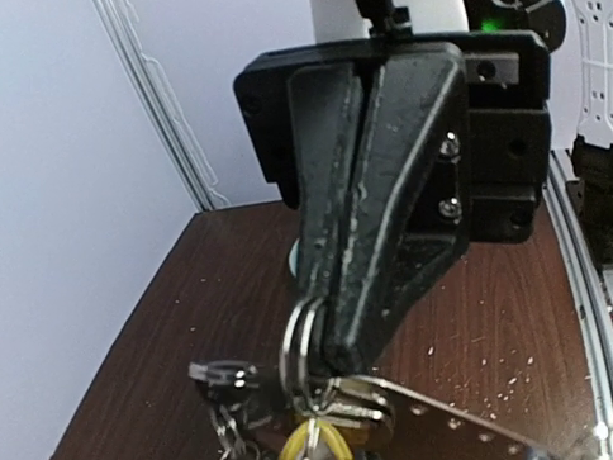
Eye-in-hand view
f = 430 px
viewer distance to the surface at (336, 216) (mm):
89
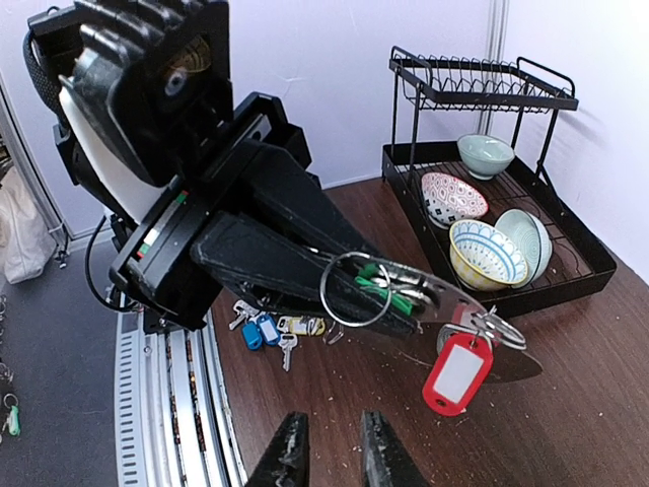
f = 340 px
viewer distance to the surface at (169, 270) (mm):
106
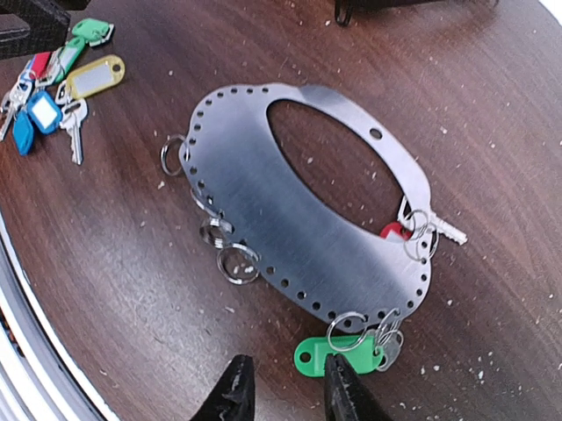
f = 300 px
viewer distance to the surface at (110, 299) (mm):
145
